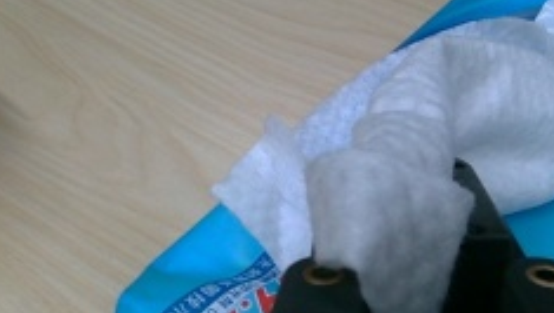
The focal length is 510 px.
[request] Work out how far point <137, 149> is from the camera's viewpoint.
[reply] Approximately 23 centimetres.
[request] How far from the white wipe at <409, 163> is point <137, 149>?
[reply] Approximately 17 centimetres.
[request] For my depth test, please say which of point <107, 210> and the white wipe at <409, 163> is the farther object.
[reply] Point <107, 210>.
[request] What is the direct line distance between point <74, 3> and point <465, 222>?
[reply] Approximately 29 centimetres.
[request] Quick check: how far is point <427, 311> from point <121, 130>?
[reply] Approximately 19 centimetres.
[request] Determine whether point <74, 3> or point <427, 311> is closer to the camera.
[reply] Point <427, 311>.
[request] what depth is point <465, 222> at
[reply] Approximately 8 centimetres.
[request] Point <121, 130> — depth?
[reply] Approximately 24 centimetres.
